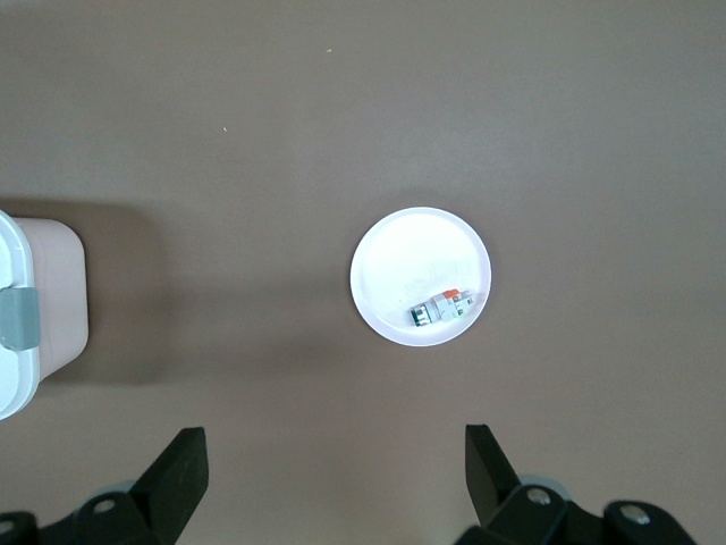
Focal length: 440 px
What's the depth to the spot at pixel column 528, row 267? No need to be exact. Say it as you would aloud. Fifty-nine centimetres
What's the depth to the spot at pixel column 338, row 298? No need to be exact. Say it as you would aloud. Sixty centimetres
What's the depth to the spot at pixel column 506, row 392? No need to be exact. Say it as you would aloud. Sixty-one centimetres
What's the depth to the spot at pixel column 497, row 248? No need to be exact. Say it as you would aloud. Fifty-nine centimetres
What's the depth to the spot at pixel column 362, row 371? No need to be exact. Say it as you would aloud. Sixty-one centimetres
